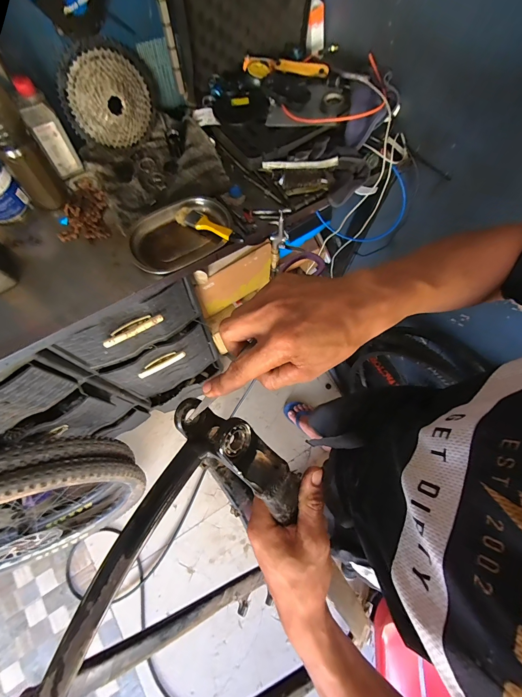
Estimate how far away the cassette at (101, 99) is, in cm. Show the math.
Edge pixels: (107, 38), (107, 148)
True size ≈ 23.4 cm
Size in the image = 148 − 38 = 110 px
Focal length ≈ 310 px
Depth = focal length × true size ÷ size in the image = 310 × 23.4 ÷ 110 = 65.9 cm
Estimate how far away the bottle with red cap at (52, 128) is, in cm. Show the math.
Edge pixels: (13, 76), (77, 175)
True size ≈ 24.1 cm
Size in the image = √((77 − 13)² + (175 − 76)²) = 118 px
Depth = focal length × true size ÷ size in the image = 310 × 24.1 ÷ 118 = 63.3 cm
